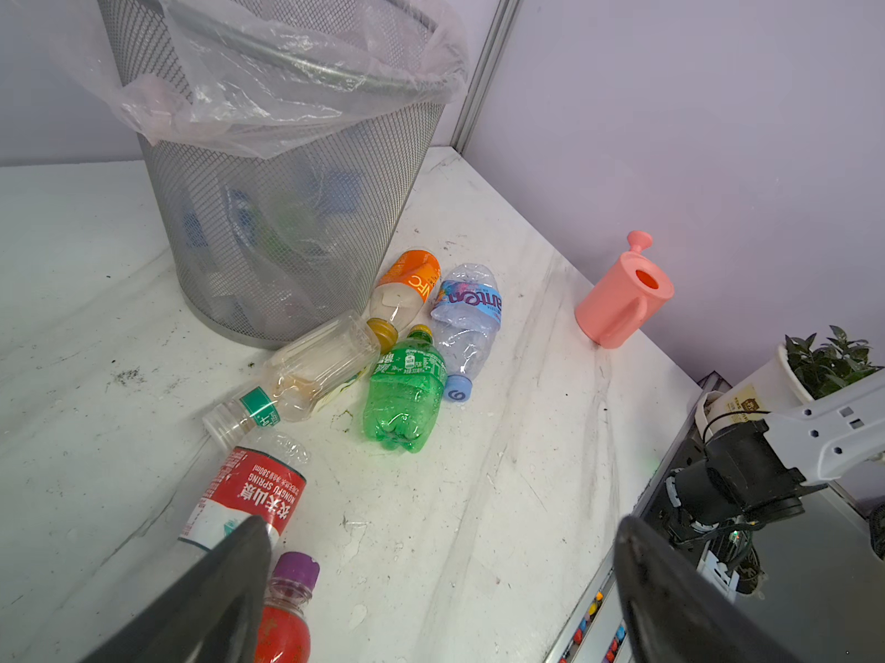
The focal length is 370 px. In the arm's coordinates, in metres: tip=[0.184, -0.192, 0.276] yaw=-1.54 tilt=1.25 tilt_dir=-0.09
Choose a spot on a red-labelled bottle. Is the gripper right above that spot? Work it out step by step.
Red-labelled bottle: at (284, 590)
Where the gripper would land: (317, 652)
Gap right in the picture ≈ -0.033 m
Gap up in the picture ≈ 0.029 m
Picture right, in the arm's axes = (cos(yaw), sin(yaw)) = (cos(-1.54), sin(-1.54)) = (0.031, -1.000)
Picture up, in the arm's axes = (-sin(yaw), cos(yaw)) = (1.000, 0.031)
Move = gap right × picture right + gap up × picture up = -0.033 × (0.031, -1.000) + 0.029 × (1.000, 0.031) = (0.028, 0.034) m
Goal = tip + move = (0.184, -0.192) + (0.028, 0.034) = (0.212, -0.158) m
Length of the move = √(0.028² + 0.034²) = 0.044 m
Lined up (within 0.02 m)? 0.044 ≥ 0.02, so no
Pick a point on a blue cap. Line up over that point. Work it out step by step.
Blue cap: at (457, 385)
Where the gripper would land: (317, 652)
Gap right in the picture ≈ 0.100 m
Gap up in the picture ≈ 0.217 m
Picture right, in the arm's axes = (cos(yaw), sin(yaw)) = (cos(-1.54), sin(-1.54)) = (0.031, -1.000)
Picture up, in the arm's axes = (-sin(yaw), cos(yaw)) = (1.000, 0.031)
Move = gap right × picture right + gap up × picture up = 0.100 × (0.031, -1.000) + 0.217 × (1.000, 0.031) = (0.220, -0.093) m
Goal = tip + move = (0.184, -0.192) + (0.220, -0.093) = (0.404, -0.285) m
Length of the move = √(0.220² + (-0.093)²) = 0.239 m
Lined up already (within 0.02 m)? 0.239 ≥ 0.02, so no
